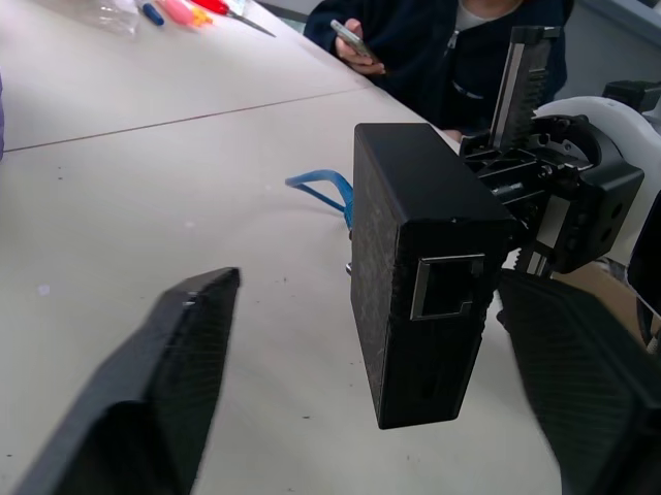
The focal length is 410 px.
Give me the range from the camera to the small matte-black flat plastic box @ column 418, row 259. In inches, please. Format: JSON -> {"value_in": 3.3}
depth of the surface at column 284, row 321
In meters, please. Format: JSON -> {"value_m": 0.218}
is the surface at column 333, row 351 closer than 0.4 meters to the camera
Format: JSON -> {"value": true}
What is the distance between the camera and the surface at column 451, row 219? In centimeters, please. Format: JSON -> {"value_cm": 8.2}
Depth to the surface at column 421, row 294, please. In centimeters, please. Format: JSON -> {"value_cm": 8.9}
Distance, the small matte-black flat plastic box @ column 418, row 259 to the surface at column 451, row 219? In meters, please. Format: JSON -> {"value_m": 0.011}
